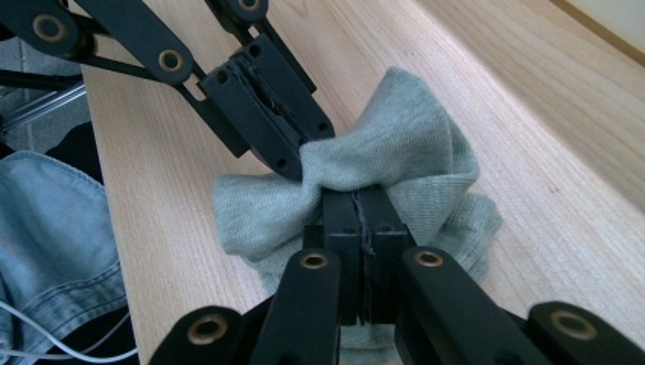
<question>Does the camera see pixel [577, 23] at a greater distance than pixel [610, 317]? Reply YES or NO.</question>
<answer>YES</answer>
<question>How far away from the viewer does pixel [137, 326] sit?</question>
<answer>About 0.124 m</answer>
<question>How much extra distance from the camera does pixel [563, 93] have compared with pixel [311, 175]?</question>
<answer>About 0.046 m</answer>
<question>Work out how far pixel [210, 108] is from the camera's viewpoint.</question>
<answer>About 0.085 m</answer>
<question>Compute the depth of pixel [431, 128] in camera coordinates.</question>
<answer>About 0.076 m</answer>
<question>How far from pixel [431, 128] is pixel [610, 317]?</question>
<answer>About 0.082 m</answer>
